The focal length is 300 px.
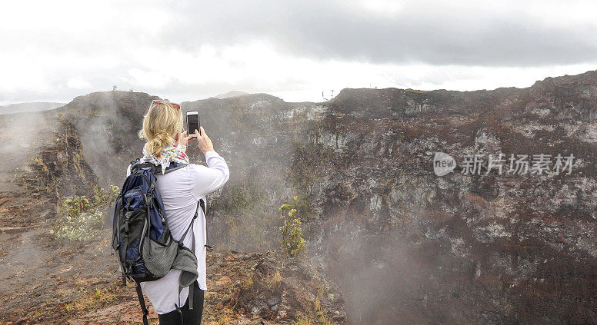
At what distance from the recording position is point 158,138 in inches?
85.5

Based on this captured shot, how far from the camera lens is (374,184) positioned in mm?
20348

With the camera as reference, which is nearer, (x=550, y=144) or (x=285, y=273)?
(x=285, y=273)

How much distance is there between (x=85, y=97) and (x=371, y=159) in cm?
2173

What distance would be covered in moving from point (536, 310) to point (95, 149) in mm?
28359

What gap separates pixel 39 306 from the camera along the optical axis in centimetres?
522

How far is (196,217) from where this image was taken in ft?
7.78

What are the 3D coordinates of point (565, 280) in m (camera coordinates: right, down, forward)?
(14.09, 6.25, 16.03)

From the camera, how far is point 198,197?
228cm

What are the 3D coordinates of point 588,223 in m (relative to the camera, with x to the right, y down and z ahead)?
(16.14, 3.42, 16.93)

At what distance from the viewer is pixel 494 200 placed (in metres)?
18.5

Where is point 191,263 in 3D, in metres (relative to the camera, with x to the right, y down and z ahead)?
(-0.80, 0.76, 2.26)

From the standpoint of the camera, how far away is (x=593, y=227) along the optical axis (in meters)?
16.8

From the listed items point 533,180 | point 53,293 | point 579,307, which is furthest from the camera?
point 533,180

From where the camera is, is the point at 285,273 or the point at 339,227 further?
the point at 339,227

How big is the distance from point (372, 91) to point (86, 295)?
2121 centimetres

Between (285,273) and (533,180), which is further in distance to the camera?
(533,180)

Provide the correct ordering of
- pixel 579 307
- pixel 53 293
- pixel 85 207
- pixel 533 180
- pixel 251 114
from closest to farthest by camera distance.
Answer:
pixel 53 293 → pixel 85 207 → pixel 579 307 → pixel 533 180 → pixel 251 114

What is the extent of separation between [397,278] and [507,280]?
5783 millimetres

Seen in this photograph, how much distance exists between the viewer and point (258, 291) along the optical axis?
5.54 metres

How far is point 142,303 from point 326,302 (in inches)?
163

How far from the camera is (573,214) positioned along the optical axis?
17.2m

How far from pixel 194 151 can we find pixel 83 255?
48.3 feet
